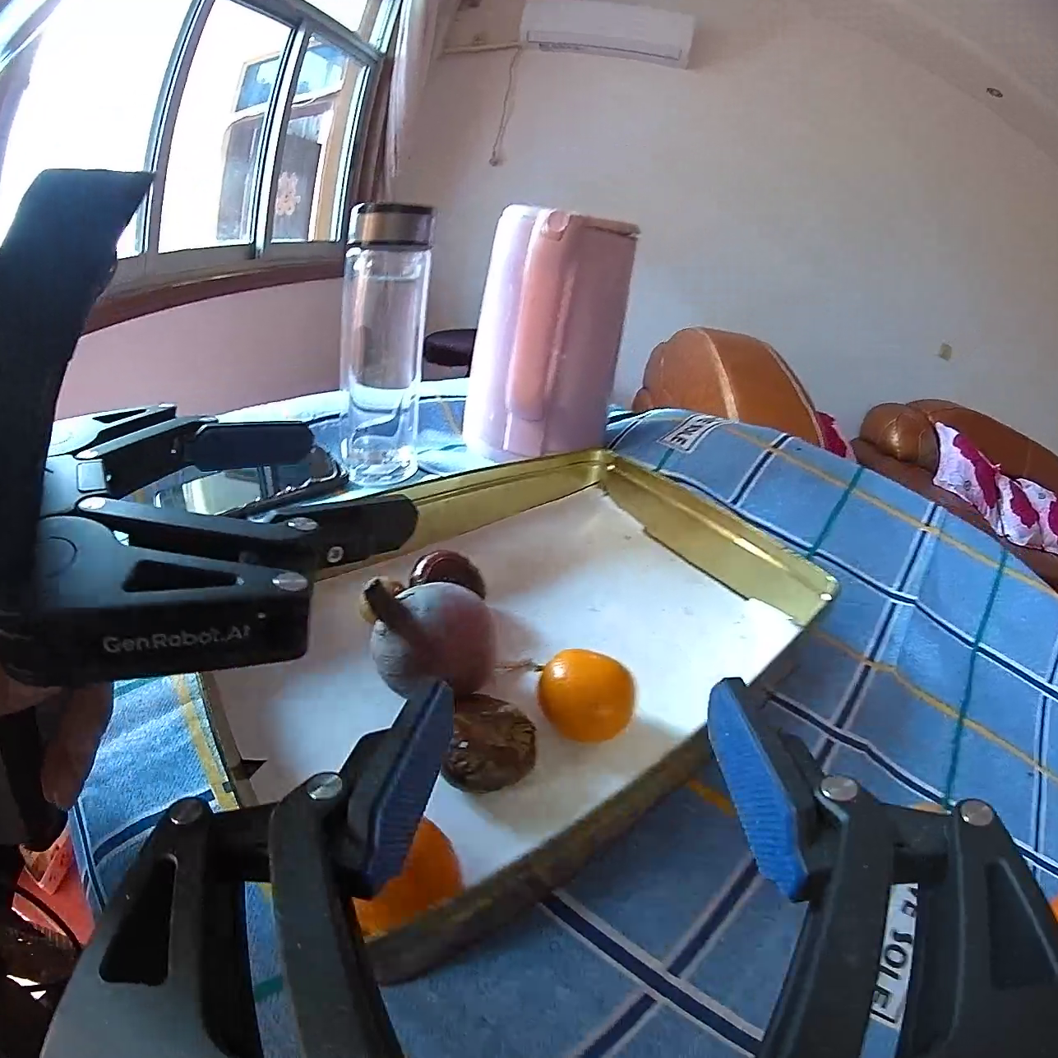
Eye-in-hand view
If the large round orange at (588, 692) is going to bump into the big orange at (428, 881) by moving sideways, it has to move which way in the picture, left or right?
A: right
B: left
B
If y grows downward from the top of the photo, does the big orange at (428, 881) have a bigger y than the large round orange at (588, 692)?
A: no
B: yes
B
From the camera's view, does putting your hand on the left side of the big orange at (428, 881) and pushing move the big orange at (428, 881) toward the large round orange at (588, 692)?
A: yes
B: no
A
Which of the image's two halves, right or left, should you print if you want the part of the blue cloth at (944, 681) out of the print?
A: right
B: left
B
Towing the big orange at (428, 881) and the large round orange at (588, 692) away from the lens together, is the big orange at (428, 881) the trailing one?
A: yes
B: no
A
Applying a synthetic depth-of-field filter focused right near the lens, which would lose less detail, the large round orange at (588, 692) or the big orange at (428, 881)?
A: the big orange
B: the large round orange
A
